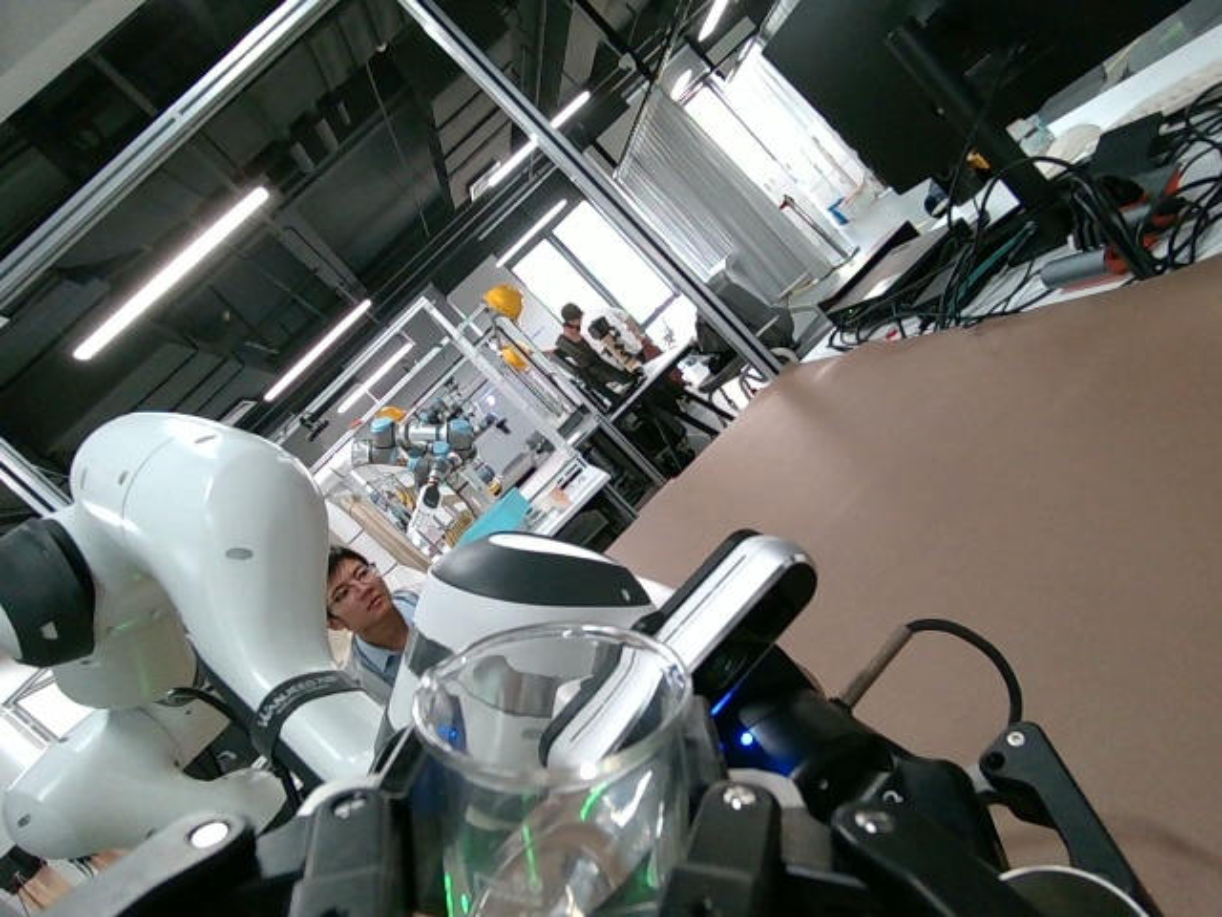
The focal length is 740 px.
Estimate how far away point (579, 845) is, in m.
0.124
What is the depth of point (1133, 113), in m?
1.017
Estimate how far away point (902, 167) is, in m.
1.104
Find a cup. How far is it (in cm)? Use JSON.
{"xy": [548, 726], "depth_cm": 16.2}
